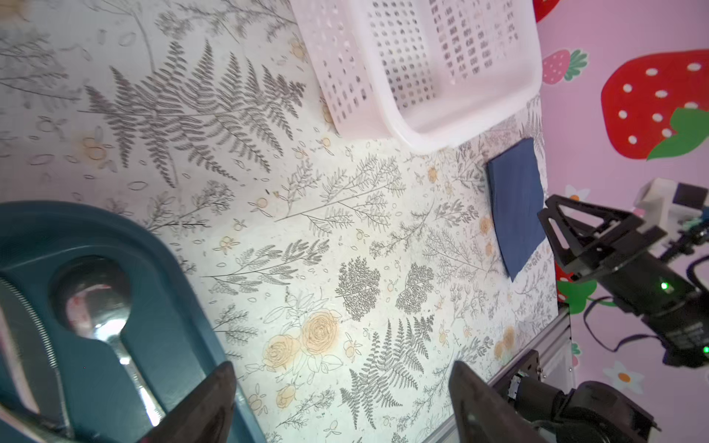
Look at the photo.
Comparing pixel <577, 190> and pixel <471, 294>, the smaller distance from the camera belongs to pixel <471, 294>.
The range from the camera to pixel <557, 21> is 56 centimetres.
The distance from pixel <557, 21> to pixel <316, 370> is 82 centimetres.
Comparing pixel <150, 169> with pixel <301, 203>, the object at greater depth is pixel <301, 203>.
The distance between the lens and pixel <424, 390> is 32 centimetres.
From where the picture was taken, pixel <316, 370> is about 24 centimetres away.
